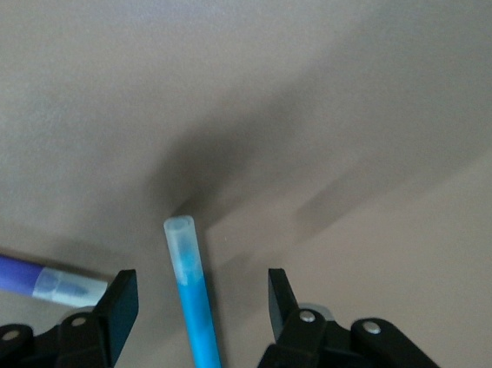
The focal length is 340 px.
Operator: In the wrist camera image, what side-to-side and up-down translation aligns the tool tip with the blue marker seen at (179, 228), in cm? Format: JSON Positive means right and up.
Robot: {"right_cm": -1.2, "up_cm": 2.3}
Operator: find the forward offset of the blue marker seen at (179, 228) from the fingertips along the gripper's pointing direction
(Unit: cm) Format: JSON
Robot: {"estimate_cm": 1.4}
